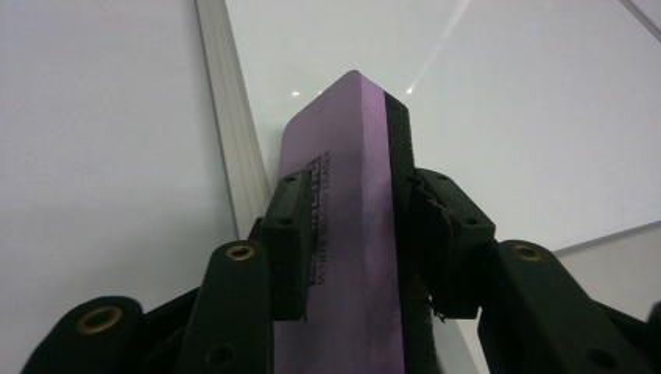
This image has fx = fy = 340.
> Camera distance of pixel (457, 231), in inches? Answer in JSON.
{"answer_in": 2.9}
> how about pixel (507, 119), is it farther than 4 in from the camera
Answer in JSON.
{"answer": true}
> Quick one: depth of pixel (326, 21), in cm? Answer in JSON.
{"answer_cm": 22.7}
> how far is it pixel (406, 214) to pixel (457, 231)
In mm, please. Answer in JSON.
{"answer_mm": 24}
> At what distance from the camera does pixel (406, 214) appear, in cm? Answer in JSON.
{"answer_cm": 9.7}
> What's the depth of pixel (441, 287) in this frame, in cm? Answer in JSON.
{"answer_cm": 7.8}
